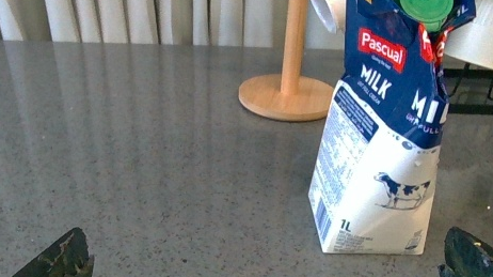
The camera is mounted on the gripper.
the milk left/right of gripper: right
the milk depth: 25 centimeters
